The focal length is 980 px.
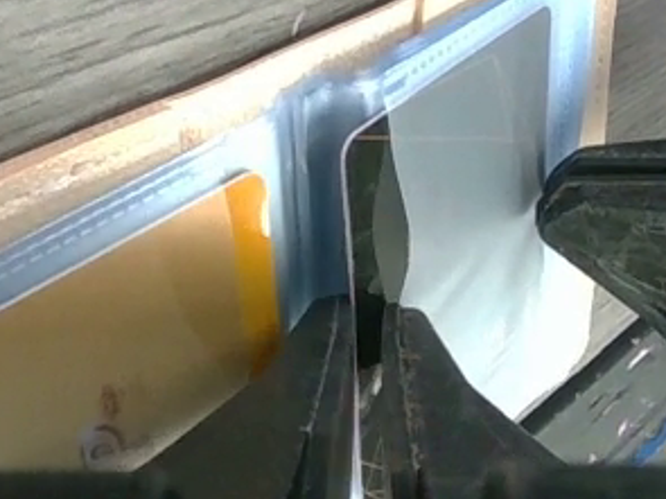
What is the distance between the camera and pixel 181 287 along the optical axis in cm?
12.4

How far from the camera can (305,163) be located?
13.2cm

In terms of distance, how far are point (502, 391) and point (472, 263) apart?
0.05 meters

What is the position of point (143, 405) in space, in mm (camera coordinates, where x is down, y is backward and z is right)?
(20, -127, -24)

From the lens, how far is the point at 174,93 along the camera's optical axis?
0.12 metres

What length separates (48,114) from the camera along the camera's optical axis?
0.11 meters

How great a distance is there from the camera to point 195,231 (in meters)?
0.12

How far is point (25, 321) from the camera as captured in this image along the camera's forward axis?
11.1cm

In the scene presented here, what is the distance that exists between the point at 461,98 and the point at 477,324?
0.05 meters

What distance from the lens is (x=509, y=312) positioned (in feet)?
0.64

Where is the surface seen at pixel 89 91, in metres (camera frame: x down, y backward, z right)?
(-0.017, -0.108, -0.027)

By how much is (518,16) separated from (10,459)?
10.0cm

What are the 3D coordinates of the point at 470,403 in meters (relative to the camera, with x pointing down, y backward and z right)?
(0.016, -0.101, 0.014)

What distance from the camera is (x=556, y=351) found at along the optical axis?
0.23 metres

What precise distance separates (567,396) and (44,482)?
0.771 feet

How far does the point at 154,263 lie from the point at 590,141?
10.9cm

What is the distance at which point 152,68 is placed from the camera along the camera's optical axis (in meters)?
0.11
